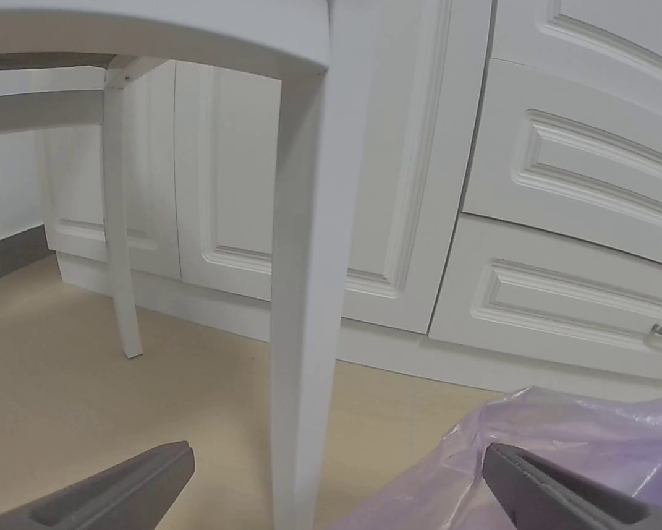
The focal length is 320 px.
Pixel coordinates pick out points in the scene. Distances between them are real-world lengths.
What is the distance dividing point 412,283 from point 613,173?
0.29m

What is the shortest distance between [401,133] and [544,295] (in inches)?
11.04

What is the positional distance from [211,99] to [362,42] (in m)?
0.37

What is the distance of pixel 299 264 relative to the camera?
12.7 centimetres

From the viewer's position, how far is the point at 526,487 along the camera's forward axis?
0.205ft

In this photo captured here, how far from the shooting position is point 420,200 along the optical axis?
1.248ft

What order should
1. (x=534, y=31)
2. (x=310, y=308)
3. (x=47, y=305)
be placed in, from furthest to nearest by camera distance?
(x=47, y=305) > (x=534, y=31) > (x=310, y=308)

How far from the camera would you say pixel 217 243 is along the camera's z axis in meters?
0.47

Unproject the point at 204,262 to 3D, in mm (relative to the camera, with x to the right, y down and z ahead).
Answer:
(-199, -6, 485)

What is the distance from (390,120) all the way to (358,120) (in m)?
0.28

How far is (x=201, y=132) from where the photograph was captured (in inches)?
16.31

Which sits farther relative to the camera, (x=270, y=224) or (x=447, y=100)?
(x=270, y=224)

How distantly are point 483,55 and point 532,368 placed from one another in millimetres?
431

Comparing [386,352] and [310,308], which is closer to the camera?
[310,308]

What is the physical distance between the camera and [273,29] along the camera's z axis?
0.08 metres

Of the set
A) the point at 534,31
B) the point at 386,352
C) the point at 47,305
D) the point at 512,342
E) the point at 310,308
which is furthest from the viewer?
the point at 47,305

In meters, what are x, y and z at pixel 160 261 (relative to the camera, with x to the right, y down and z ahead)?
(-0.290, -0.010, 0.508)

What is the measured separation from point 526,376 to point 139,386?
577mm

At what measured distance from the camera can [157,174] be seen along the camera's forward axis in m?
0.45

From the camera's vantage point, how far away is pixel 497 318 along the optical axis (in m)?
0.41

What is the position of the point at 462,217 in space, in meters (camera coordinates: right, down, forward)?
(0.159, -0.059, 0.372)

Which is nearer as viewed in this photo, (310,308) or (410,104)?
(310,308)

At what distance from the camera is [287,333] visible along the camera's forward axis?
5.59 inches
